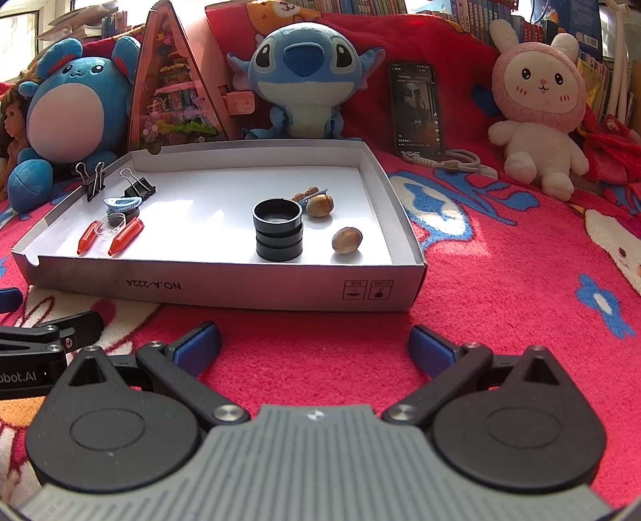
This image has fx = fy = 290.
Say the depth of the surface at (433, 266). 0.20 meters
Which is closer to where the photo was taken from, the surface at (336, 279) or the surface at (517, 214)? the surface at (336, 279)
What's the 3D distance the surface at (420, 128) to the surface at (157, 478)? 0.46 meters
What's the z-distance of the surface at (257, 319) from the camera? 0.16 meters
